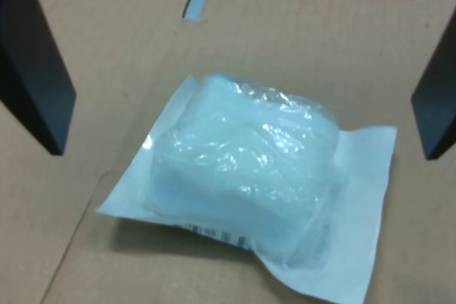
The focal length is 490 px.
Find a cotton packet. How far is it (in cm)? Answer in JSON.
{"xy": [245, 164], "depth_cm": 14.5}
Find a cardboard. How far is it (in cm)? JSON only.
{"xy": [345, 37], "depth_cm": 22.4}
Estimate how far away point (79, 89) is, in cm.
20.7
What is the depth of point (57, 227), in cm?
16.8
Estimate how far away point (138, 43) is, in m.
0.224
